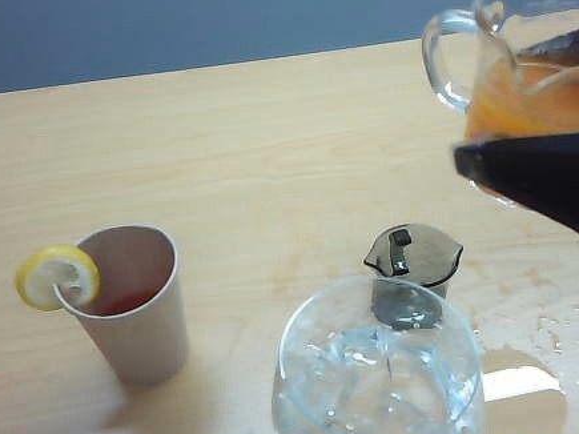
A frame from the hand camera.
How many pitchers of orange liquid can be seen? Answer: Just one
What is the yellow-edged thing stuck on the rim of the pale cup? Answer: A slice of lemon
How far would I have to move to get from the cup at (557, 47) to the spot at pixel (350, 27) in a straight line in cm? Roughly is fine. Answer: 174cm
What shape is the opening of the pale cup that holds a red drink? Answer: The cup's opening is round.
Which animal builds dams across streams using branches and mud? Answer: A beaver
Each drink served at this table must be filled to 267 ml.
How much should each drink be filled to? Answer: 267 ml
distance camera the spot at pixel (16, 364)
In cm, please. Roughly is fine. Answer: 44cm
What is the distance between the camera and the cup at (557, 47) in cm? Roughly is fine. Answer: 19cm
